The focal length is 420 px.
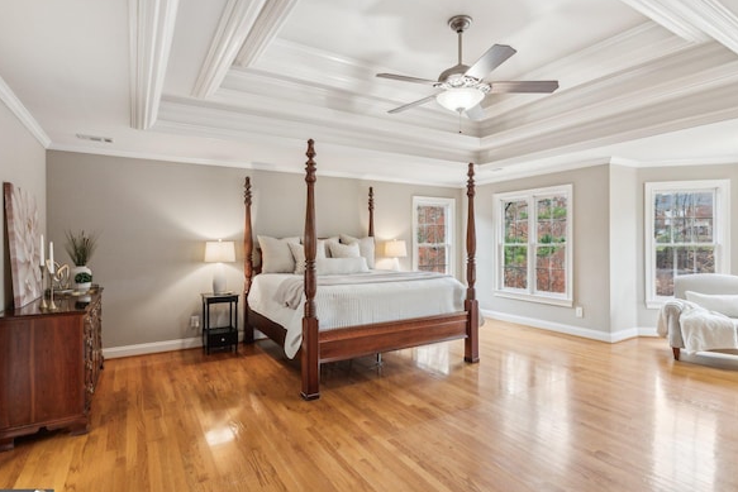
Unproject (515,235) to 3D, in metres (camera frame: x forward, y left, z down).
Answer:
(6.45, -2.30, -0.16)

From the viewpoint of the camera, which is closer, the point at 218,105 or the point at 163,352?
the point at 218,105

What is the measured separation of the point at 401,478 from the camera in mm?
2260

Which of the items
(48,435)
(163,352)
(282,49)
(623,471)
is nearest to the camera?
(623,471)

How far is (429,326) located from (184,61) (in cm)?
304

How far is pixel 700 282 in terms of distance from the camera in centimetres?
468

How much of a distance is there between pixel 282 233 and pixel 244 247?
0.58 meters

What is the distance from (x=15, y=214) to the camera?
9.82ft

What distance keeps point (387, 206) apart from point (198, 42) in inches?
169

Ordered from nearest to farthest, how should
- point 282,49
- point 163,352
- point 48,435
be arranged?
point 48,435 → point 282,49 → point 163,352

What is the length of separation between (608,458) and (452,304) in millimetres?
2084

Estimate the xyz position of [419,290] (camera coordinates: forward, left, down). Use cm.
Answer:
(410, -50, 44)

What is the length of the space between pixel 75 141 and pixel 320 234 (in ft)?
9.82

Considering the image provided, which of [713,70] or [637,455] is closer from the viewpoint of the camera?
[637,455]

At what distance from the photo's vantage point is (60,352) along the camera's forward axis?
9.13 feet

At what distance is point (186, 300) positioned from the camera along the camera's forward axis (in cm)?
504

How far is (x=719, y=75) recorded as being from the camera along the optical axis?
10.2ft

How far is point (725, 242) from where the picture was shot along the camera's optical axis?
199 inches

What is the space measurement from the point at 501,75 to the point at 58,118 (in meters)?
3.84

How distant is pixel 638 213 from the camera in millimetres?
5441

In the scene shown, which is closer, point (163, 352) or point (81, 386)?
point (81, 386)

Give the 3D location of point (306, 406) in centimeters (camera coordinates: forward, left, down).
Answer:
(327, 48, 126)

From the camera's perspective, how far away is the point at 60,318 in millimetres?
2788
